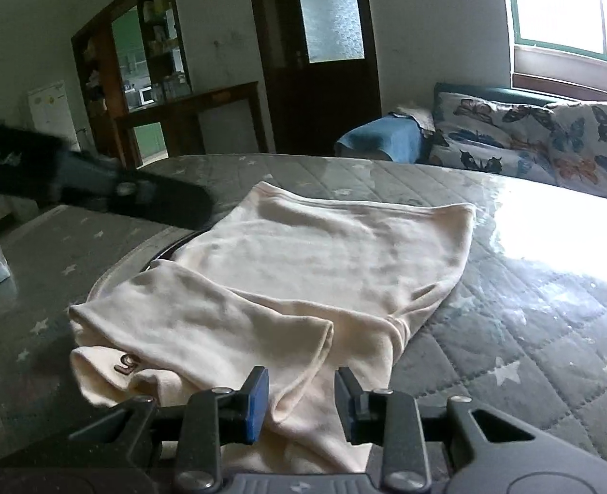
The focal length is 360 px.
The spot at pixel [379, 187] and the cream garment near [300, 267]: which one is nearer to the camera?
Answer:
The cream garment near [300, 267].
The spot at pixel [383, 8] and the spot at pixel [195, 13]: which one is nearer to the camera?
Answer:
The spot at pixel [383, 8].
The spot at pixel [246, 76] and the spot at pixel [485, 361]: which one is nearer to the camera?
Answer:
The spot at pixel [485, 361].
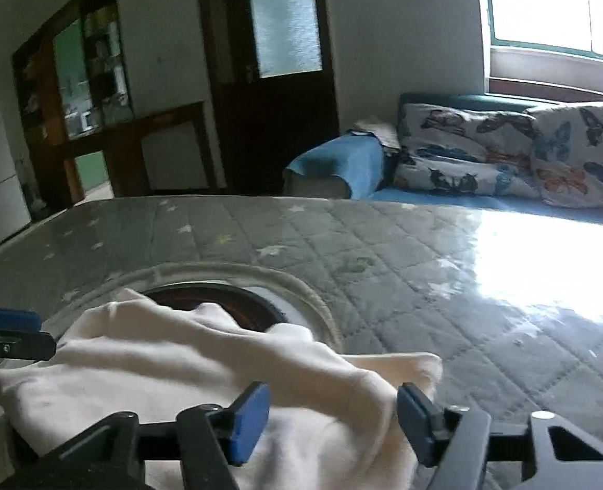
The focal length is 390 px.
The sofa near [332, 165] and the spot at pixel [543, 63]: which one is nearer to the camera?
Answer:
The sofa near [332, 165].
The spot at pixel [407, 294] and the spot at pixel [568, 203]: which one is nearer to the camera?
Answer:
The spot at pixel [407, 294].
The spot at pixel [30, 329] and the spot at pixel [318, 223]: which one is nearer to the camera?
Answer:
The spot at pixel [30, 329].
